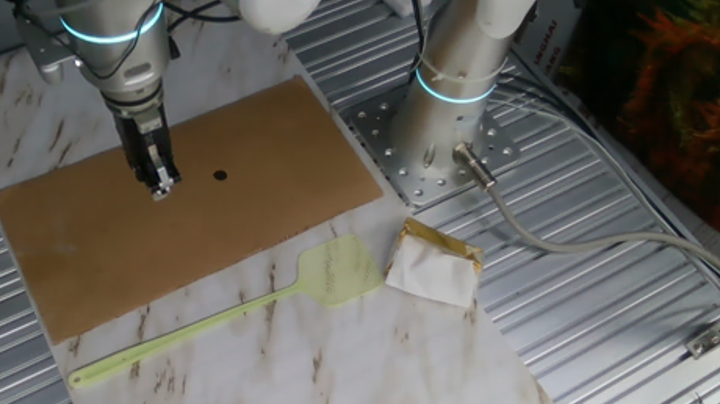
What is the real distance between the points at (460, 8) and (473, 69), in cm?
10.2
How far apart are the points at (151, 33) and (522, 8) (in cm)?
51.8
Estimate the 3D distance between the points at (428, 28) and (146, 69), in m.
0.49
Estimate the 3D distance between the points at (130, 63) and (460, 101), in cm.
56.4
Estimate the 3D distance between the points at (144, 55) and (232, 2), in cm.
12.0
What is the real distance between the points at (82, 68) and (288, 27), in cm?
22.6
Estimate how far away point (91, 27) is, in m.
0.67
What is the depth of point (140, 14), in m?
0.68
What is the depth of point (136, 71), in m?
0.73
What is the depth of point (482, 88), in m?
1.07
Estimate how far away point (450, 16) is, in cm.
97.9
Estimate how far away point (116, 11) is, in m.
0.66
